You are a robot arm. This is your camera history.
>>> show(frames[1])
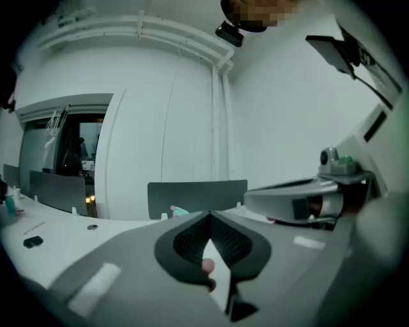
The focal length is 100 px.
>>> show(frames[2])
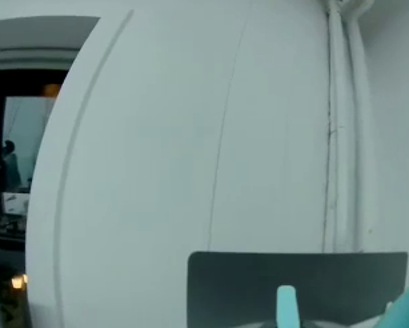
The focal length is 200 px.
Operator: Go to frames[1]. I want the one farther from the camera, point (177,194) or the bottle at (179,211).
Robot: point (177,194)
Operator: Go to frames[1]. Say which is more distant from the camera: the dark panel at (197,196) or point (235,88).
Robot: That's point (235,88).
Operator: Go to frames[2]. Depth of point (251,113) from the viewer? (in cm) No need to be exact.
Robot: Approximately 77 cm.
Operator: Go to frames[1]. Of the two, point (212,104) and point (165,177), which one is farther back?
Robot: Point (212,104), I'd say.
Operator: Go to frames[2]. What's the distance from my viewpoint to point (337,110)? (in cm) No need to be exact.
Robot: The depth is 80 cm.
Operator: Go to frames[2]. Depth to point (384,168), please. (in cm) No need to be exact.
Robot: Its depth is about 78 cm.
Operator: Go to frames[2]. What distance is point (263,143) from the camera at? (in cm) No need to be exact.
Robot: Approximately 75 cm.
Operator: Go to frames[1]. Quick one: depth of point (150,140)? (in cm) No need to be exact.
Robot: The depth is 73 cm.
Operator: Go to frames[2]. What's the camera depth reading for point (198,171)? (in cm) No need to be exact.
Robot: Somewhere near 67 cm.
